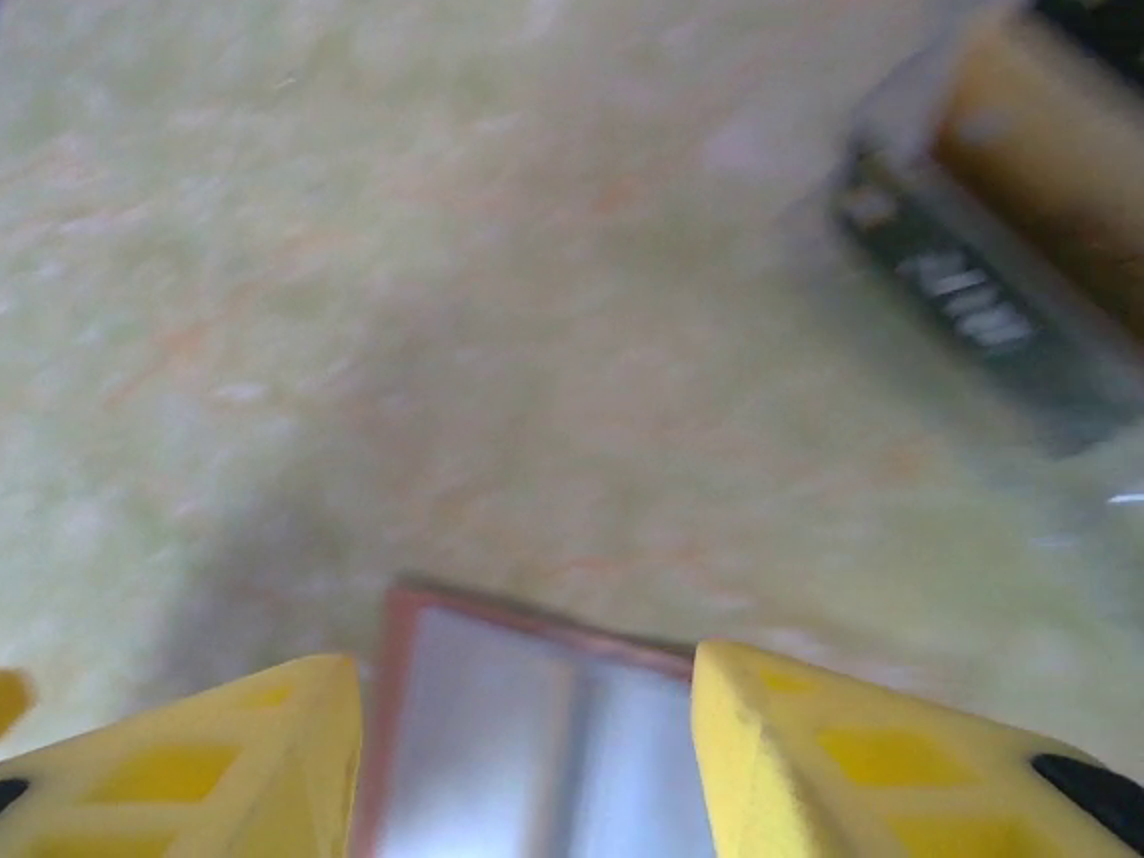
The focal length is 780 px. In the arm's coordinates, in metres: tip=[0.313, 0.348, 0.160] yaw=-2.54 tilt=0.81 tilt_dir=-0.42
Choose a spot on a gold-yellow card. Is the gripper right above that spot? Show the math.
Gold-yellow card: at (1055, 159)
Where the gripper would land: (778, 608)
Error right in the image ≈ 0.075 m
Error up in the image ≈ 0.094 m
Image right, in the arm's axes = (cos(yaw), sin(yaw)) = (cos(-2.54), sin(-2.54)) = (-0.824, -0.566)
Image up, in the arm's axes = (-sin(yaw), cos(yaw)) = (0.566, -0.824)
Move = error right × image right + error up × image up = 0.075 × (-0.824, -0.566) + 0.094 × (0.566, -0.824) = (-0.009, -0.120) m
New position = tip + move = (0.313, 0.348) + (-0.009, -0.120) = (0.304, 0.228) m
Distance to move = √((-0.009)² + (-0.120)²) = 0.120 m
Lined up (within 0.02 m)? 0.120 ≥ 0.02, so no
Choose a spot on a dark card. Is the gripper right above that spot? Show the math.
Dark card: at (955, 279)
Where the gripper would land: (778, 608)
Error right in the image ≈ 0.055 m
Error up in the image ≈ 0.076 m
Image right, in the arm's axes = (cos(yaw), sin(yaw)) = (cos(-2.54), sin(-2.54)) = (-0.824, -0.566)
Image up, in the arm's axes = (-sin(yaw), cos(yaw)) = (0.566, -0.824)
Move = error right × image right + error up × image up = 0.055 × (-0.824, -0.566) + 0.076 × (0.566, -0.824) = (-0.002, -0.094) m
New position = tip + move = (0.313, 0.348) + (-0.002, -0.094) = (0.311, 0.254) m
Distance to move = √((-0.002)² + (-0.094)²) = 0.094 m
Lined up (within 0.02 m)? 0.094 ≥ 0.02, so no
